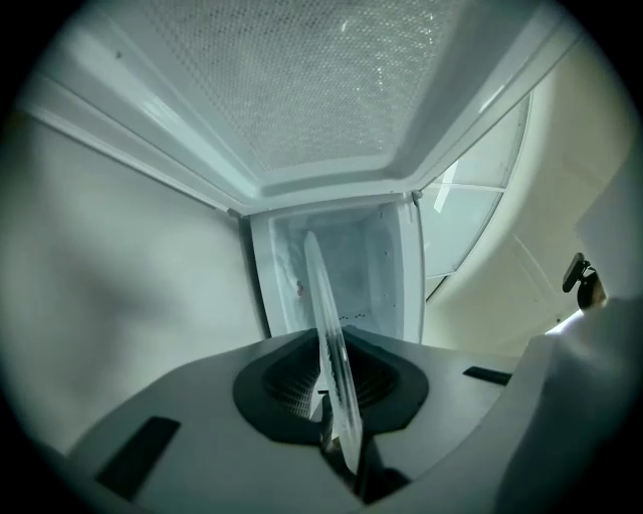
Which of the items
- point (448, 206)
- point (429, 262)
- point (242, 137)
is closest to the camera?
point (242, 137)

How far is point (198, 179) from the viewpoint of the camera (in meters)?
0.10

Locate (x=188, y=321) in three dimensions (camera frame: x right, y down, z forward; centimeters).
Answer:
(-11.7, 5.8, 10.0)

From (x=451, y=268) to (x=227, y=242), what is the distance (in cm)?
203.4

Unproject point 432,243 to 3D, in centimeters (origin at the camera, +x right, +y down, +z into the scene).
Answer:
(93.5, -10.0, 113.4)

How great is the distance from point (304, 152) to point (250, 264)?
0.19 meters

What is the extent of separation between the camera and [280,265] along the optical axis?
0.23 m

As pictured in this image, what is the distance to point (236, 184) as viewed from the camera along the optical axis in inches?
4.87

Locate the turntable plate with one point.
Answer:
(329, 330)

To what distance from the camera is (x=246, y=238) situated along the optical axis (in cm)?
22.9

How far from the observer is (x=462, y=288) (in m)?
1.80

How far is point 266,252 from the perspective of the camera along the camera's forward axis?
0.702 feet

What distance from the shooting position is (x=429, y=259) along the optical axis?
4.206 feet

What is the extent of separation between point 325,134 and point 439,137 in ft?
0.27

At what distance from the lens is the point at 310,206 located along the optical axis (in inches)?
7.83

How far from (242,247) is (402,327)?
278 mm

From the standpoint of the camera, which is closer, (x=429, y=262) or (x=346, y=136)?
(x=346, y=136)

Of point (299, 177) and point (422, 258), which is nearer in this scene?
point (299, 177)
